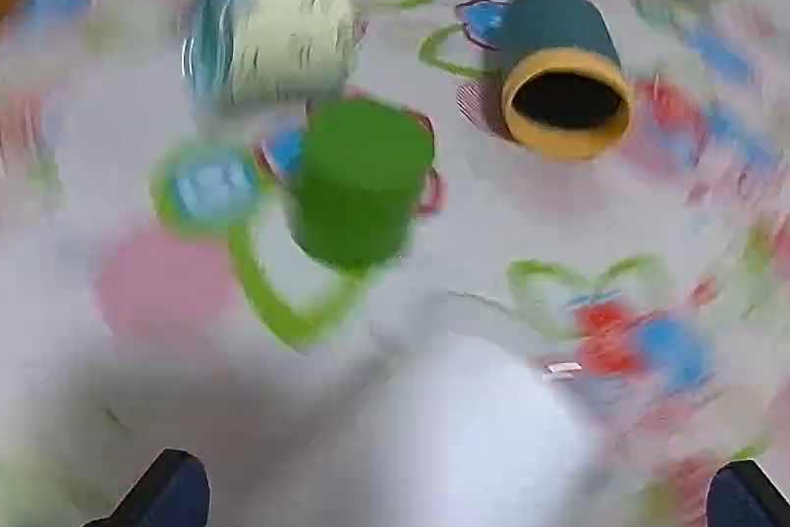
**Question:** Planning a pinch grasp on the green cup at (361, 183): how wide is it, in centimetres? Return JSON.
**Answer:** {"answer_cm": 4.9}

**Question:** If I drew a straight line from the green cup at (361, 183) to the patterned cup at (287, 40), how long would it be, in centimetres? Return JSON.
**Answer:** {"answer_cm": 8.7}

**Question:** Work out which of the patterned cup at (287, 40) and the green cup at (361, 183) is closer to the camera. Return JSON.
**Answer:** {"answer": "green cup"}

